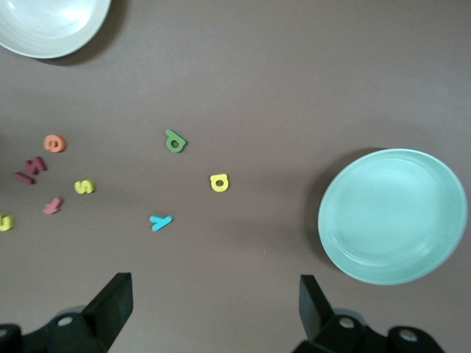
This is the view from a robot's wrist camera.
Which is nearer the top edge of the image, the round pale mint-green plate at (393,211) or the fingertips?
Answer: The round pale mint-green plate at (393,211)
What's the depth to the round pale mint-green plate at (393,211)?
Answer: 407mm
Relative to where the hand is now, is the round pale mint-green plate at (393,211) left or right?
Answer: Right
